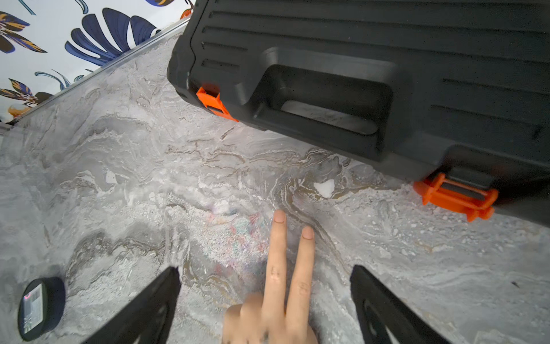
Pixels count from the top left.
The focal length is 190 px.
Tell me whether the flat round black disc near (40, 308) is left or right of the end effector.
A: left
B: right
A

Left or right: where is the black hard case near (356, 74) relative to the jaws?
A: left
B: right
B

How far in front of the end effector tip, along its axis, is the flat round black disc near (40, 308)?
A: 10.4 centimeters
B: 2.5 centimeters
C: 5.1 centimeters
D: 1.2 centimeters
A

